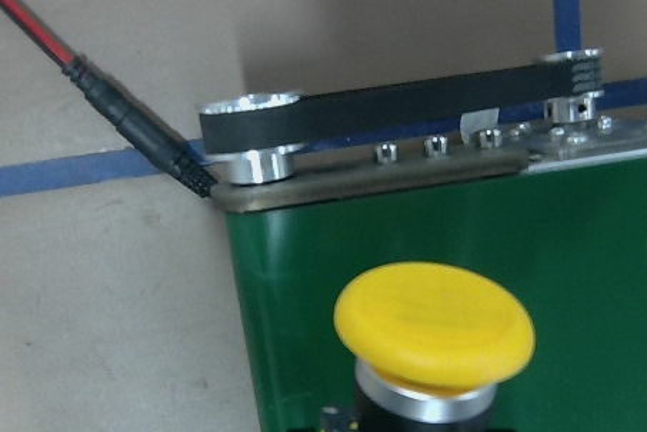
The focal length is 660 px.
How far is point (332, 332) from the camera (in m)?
0.176
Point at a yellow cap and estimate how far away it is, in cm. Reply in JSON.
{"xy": [439, 329], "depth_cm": 12.7}
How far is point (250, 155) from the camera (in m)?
0.162
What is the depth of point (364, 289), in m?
0.134
